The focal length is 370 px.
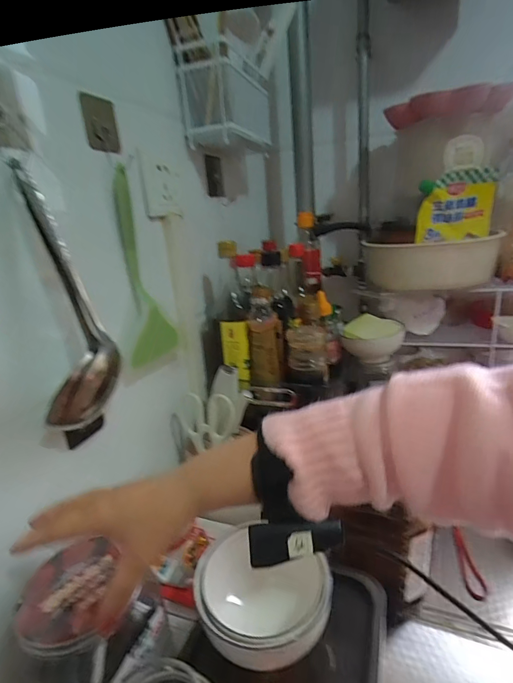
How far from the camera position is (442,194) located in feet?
2.069

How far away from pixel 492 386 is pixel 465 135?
2.012 feet

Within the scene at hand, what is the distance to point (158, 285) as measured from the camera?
1.639 ft

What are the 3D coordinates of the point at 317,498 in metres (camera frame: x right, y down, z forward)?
(0.042, 0.110, 0.255)

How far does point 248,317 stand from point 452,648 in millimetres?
496

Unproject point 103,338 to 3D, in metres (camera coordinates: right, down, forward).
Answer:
(-0.150, -0.003, 0.360)

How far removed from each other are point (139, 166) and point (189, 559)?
1.602 feet

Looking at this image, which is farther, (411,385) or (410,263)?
(410,263)

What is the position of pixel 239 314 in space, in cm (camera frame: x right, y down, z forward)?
(-2.7, -4.4, 58.9)

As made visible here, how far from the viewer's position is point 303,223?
2.421 ft

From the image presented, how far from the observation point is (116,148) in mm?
439

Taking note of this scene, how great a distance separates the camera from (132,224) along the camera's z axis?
457 millimetres

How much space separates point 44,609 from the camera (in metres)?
0.295

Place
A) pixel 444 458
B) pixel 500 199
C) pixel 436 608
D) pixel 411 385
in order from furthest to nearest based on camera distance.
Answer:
1. pixel 500 199
2. pixel 436 608
3. pixel 411 385
4. pixel 444 458

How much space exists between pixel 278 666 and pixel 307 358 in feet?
1.158

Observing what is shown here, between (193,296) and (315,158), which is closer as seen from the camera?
(193,296)

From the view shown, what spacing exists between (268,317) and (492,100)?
0.518 m

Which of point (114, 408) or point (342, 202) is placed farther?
point (342, 202)

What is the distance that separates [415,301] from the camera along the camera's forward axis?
71.0 centimetres

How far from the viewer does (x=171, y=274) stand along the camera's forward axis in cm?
53.8

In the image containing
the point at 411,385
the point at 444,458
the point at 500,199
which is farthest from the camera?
the point at 500,199

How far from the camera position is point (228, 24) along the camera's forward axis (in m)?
0.659

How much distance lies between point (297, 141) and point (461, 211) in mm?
394
